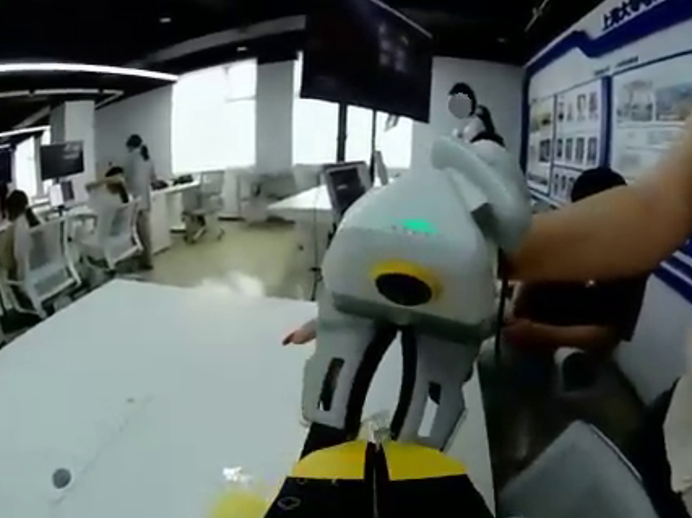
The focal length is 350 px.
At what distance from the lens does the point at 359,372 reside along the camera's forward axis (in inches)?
6.41

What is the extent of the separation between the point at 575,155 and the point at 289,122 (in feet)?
12.771

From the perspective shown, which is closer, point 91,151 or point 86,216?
point 86,216

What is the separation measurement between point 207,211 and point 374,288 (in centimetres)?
479.2

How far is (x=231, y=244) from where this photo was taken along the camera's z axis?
13.980 ft

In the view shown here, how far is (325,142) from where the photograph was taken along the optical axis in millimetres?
4841

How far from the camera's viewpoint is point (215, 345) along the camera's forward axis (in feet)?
2.284

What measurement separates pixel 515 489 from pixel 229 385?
0.493 m

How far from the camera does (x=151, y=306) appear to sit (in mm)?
865

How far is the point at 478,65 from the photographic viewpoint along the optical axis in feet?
12.900

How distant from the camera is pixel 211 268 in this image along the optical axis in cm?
340.8

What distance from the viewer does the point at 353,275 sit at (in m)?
0.139

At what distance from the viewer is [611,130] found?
1711 millimetres

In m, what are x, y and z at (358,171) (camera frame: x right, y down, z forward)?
(0.037, -0.289, 1.110)

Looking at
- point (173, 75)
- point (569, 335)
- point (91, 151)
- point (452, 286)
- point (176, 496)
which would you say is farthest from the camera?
point (91, 151)

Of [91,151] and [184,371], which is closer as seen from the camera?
[184,371]

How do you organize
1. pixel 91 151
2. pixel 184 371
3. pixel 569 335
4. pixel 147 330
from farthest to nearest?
pixel 91 151 → pixel 569 335 → pixel 147 330 → pixel 184 371

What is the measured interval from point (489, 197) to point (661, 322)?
1830 mm

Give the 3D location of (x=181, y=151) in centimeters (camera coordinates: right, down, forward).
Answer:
(-280.1, -183.1, 516.1)

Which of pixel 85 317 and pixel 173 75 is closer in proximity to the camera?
pixel 85 317

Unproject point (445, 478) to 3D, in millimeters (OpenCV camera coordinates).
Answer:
(24, 55, 71)

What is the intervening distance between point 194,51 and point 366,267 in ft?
16.487

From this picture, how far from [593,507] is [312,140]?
5121mm
